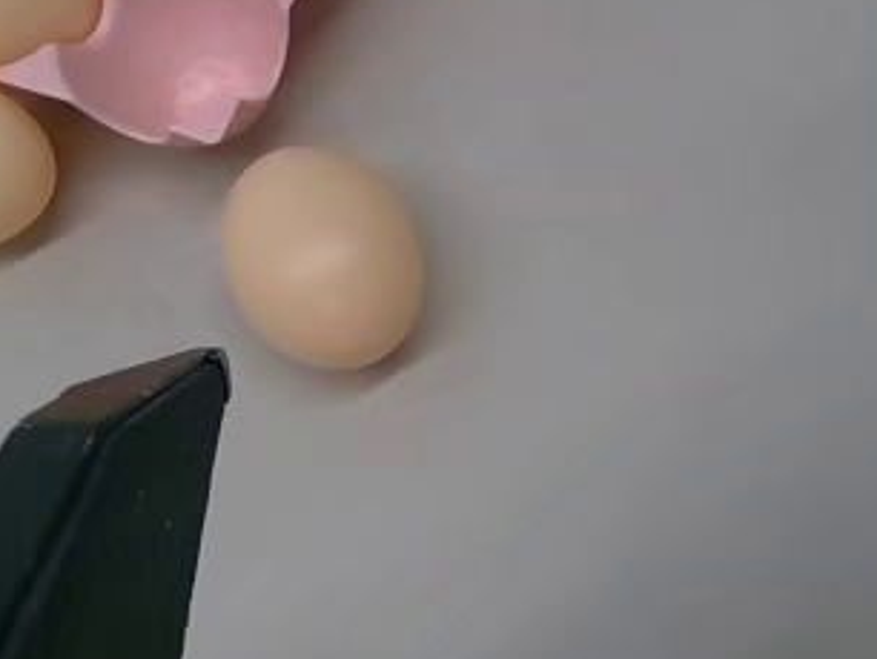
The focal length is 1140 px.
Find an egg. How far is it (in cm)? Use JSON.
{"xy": [319, 244], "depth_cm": 21.2}
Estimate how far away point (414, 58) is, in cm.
26.8
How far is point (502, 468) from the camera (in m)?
0.219
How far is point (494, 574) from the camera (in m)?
0.210
